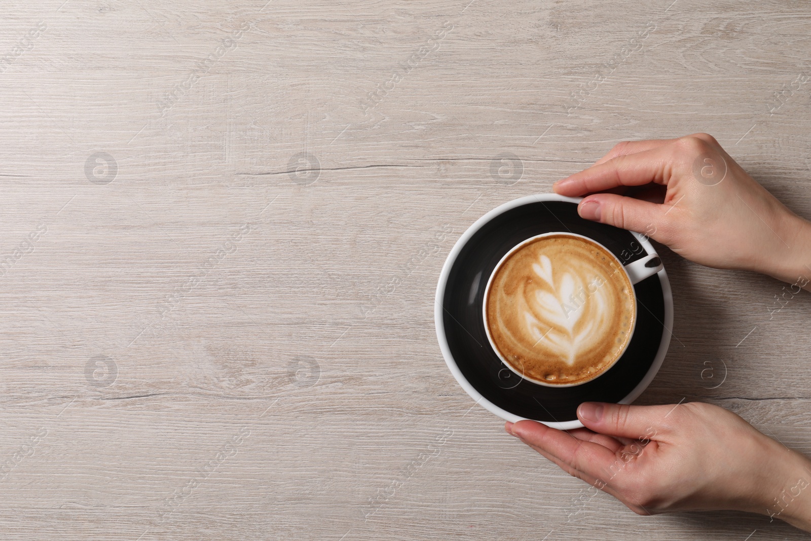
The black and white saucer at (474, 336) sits 37.3 centimetres from the camera.
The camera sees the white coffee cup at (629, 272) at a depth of 35.0 centimetres.
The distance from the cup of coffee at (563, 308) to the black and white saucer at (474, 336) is 5.9 centimetres.
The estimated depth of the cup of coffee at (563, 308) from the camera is 35.0 centimetres.
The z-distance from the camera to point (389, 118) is 40.1 centimetres.
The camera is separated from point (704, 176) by 35.1 centimetres.
